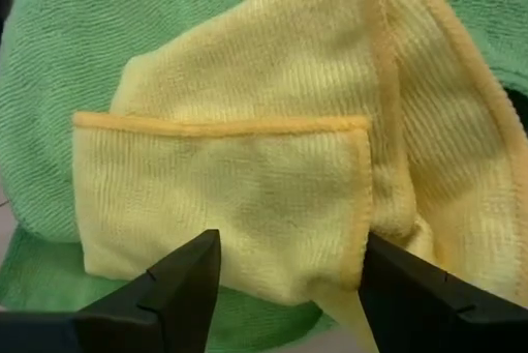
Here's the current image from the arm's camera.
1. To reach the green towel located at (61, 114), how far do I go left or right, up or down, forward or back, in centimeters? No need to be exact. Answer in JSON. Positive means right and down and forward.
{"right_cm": -10, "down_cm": -4, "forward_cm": 6}
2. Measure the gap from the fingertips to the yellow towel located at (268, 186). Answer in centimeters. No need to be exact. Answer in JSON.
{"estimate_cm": 2}
